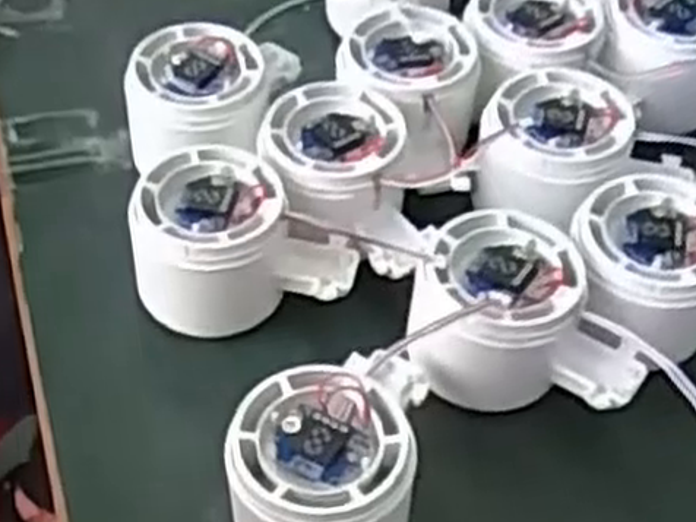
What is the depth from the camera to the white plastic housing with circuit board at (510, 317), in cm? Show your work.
Edge pixels: (496, 210), (496, 414)
Actual span across the view ≈ 7.4 cm
Span in pixels = 414 − 210 = 204 px
Focal length ≈ 1160 px
Distance = focal length × actual span ÷ span in pixels = 1160 × 7.4 ÷ 204 = 42.1 cm
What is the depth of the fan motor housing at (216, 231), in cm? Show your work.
Edge pixels: (207, 146), (207, 341)
Actual span across the view ≈ 7.4 cm
Span in pixels = 341 − 146 = 195 px
Distance = focal length × actual span ÷ span in pixels = 1160 × 7.4 ÷ 195 = 44.0 cm
